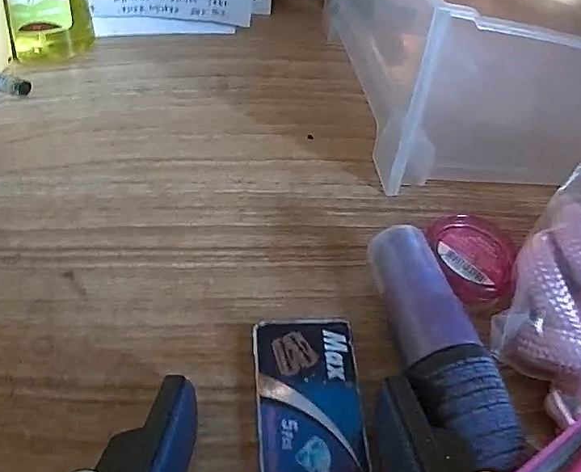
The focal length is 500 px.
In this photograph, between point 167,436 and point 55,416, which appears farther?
point 55,416

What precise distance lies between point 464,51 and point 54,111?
181 millimetres

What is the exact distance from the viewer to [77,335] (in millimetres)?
136

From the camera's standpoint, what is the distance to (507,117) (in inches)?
6.65

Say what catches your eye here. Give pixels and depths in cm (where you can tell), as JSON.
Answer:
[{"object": "desk", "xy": [95, 226], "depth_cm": 16.6}, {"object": "purple tube", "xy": [439, 339], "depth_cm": 11.8}, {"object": "blue staple box", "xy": [311, 410], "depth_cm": 11.8}, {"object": "clear bin", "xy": [554, 99]}]

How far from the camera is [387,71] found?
18.5 centimetres

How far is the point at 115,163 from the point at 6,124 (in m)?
0.071

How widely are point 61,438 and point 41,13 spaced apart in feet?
0.706

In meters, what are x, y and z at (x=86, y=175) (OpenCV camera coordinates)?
(-0.080, -0.024, 0.183)

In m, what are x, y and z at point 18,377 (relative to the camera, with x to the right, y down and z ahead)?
(-0.079, 0.040, 0.124)

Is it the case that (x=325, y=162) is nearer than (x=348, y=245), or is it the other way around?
(x=348, y=245)

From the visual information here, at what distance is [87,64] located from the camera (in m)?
0.244

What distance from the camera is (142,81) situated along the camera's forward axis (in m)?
0.234

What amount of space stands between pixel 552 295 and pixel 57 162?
0.187 metres

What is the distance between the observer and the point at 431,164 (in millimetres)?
183

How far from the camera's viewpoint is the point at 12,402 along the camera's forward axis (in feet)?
0.390

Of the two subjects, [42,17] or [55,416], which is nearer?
[55,416]

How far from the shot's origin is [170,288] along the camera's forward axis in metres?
0.150
